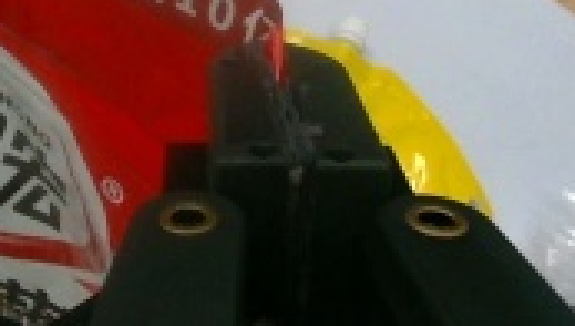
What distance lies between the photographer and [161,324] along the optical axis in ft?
0.192

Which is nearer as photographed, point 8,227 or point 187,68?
point 187,68

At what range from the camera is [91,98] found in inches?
5.56

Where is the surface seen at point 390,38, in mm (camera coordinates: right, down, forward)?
(63, -78, 454)

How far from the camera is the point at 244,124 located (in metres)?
0.086

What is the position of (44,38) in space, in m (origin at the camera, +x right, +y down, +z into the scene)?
(-0.050, -0.025, 0.142)

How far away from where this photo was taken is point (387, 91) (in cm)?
40.3

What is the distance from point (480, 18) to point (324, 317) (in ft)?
1.424

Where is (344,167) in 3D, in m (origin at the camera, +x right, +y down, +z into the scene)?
(0.006, 0.000, 0.079)

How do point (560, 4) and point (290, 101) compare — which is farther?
point (560, 4)

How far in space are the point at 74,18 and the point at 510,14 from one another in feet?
1.363

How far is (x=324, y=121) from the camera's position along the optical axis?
89 millimetres

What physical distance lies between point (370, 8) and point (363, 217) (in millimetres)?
403

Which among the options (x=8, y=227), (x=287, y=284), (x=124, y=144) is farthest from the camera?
(x=8, y=227)

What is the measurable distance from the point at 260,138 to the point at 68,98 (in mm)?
77

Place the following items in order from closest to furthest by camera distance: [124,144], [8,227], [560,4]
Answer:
[124,144]
[8,227]
[560,4]

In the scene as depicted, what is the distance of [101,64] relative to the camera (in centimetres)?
13.4

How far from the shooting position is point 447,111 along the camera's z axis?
428mm

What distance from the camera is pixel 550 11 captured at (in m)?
0.506

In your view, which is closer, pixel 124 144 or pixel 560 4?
pixel 124 144

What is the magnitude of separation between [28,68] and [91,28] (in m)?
0.026

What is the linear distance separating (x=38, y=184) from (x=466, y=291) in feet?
0.394

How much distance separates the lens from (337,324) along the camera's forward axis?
85 millimetres
